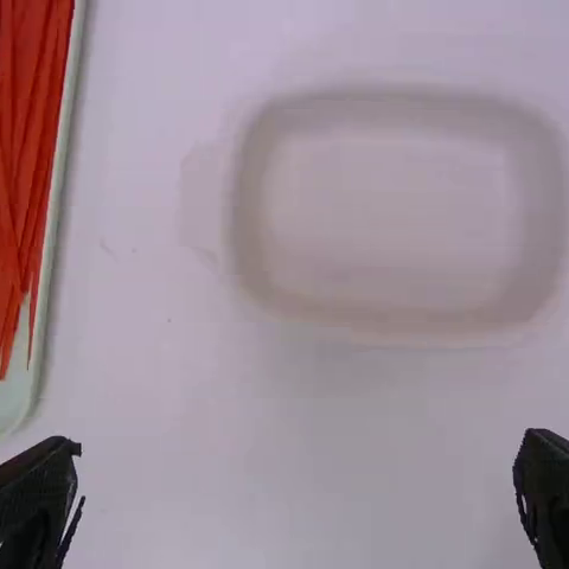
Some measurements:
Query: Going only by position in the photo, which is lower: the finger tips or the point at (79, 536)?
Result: the point at (79, 536)
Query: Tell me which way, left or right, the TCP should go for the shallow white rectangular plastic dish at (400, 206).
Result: right
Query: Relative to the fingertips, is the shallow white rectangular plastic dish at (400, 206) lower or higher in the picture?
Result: higher
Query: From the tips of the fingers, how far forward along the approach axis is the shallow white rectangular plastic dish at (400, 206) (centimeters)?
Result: approx. 21.2 cm
